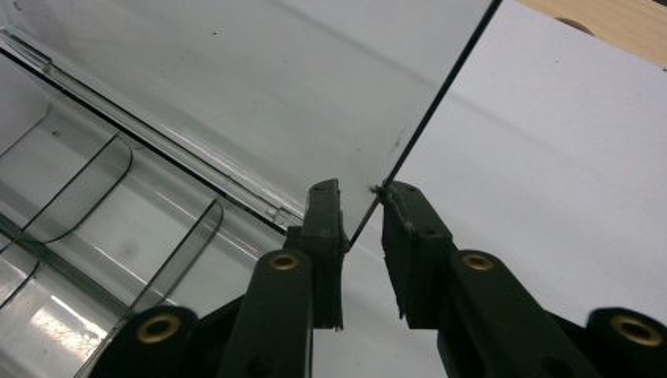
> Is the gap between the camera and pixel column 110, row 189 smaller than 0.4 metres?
yes
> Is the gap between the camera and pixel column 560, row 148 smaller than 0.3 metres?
yes
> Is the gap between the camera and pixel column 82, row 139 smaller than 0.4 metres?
yes
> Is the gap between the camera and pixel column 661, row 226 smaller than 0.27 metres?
yes
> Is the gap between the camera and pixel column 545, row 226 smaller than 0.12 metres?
no
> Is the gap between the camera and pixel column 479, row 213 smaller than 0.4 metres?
yes
